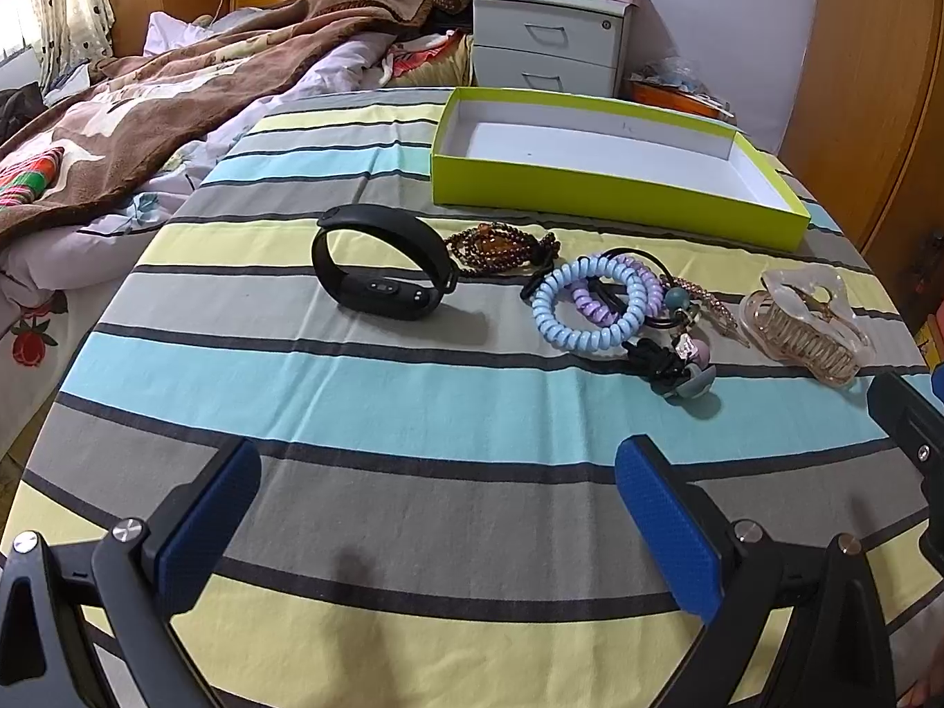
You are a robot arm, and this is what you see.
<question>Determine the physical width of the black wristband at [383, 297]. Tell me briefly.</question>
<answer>Close to 2.6 inches.</answer>
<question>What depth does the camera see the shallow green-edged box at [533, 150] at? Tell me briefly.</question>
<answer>Roughly 12.2 inches from the viewpoint.</answer>
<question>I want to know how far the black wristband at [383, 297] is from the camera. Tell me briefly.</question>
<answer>It's about 7.7 inches away.</answer>
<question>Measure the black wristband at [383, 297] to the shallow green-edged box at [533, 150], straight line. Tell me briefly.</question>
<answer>The distance is about 7.6 inches.</answer>
